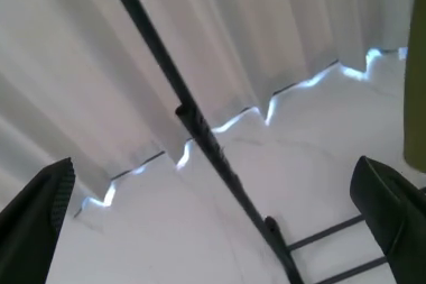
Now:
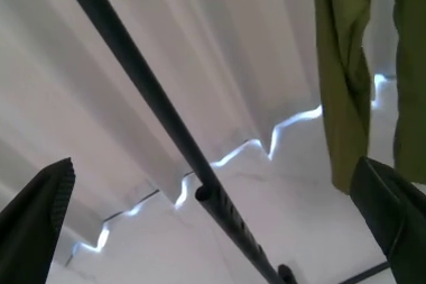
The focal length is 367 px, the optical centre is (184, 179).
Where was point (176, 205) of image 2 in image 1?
[178, 166]
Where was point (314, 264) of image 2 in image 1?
[298, 216]
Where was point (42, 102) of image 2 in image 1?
[59, 59]
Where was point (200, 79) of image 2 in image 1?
[203, 45]
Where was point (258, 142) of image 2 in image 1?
[257, 109]
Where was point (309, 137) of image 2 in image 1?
[304, 106]
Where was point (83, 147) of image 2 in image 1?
[95, 105]
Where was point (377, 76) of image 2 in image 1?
[372, 51]
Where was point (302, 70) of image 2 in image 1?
[300, 41]
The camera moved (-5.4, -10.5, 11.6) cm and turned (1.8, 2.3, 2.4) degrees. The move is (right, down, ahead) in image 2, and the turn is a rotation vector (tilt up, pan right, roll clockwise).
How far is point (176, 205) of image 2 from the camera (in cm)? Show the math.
Same point in image 1: (178, 166)
Lens distortion: small
Corrected for the turn = (178, 166) rotated by (-1.8, -2.3, -2.4) degrees = (163, 178)
Shift in y = 178 − 205 = -27 px
Pixels from centre = 178 − 179 = -1 px
Depth = (focal length × move down − pixels from centre × move ahead) / shift = (367 × (-10.5) − (-1) × 11.6) / (-27) = (-3853.5 − (-11.6)) / (-27) = -3841.9 / (-27) = 142.3 cm
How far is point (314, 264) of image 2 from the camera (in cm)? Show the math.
Same point in image 1: (298, 216)
Lens distortion: small
Corrected for the turn = (298, 216) rotated by (-1.8, -2.3, -2.4) degrees = (284, 223)
Shift in y = 223 − 264 = -41 px
Pixels from centre = 223 − 179 = 44 px
Depth = (focal length × move down − pixels from centre × move ahead) / shift = (367 × (-10.5) − 44 × 11.6) / (-41) = (-3853.5 − 510.4) / (-41) = -4363.9 / (-41) = 106.4 cm
